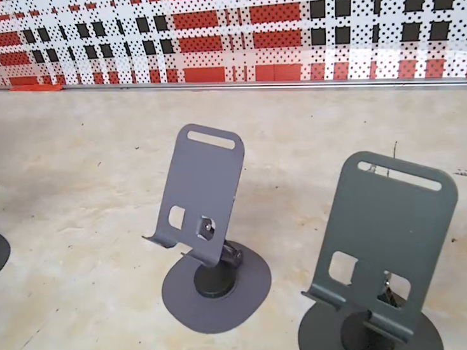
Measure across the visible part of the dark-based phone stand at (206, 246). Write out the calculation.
Physical size ≈ 13.9 cm
Edge pixels: (181, 129), (224, 331)
Apparent size = √((224 − 181)² + (331 − 129)²) = 207 px
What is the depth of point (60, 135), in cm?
57.8
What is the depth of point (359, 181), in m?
0.231
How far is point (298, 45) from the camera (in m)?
0.577
